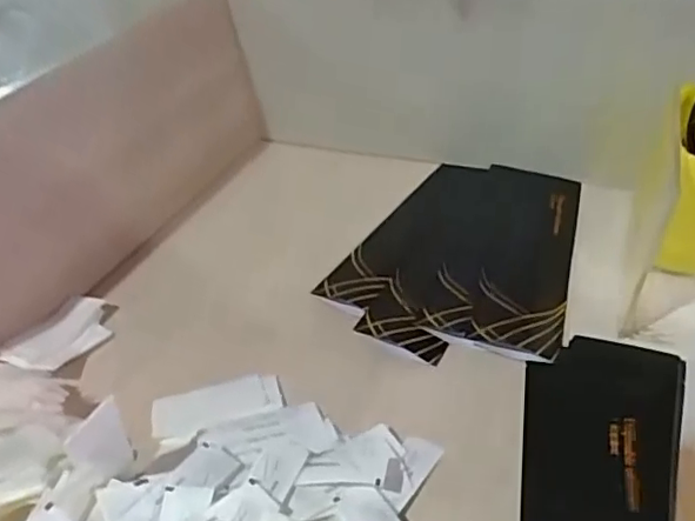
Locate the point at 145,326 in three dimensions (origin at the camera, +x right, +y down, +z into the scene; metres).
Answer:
(-0.184, 0.060, 0.622)

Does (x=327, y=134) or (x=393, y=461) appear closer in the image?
(x=393, y=461)

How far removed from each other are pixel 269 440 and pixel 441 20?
1.586 ft

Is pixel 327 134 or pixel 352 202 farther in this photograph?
pixel 327 134

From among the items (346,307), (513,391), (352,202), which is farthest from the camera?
(352,202)

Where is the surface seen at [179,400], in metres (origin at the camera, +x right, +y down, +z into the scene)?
(-0.134, 0.112, 0.543)

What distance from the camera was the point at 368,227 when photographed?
0.774 m

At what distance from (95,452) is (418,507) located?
0.219 meters

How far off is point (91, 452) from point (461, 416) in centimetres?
26.0

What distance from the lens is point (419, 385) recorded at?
53.8 cm

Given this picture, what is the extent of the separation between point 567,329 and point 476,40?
39.1 cm

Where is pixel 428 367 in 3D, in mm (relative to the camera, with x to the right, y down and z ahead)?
(66, 87, 544)

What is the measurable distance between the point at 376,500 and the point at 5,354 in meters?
0.341

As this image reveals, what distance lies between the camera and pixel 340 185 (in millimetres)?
764

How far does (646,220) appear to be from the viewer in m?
0.618

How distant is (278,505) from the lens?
0.429m

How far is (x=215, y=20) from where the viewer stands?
0.760m

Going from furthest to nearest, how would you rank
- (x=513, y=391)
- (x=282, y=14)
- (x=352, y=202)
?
(x=282, y=14) → (x=352, y=202) → (x=513, y=391)

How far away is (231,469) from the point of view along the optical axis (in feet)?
1.520

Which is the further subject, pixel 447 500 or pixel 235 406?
pixel 235 406

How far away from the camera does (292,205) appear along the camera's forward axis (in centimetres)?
78.2

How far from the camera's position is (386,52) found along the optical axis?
0.854 m

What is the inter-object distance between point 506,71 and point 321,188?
0.970ft
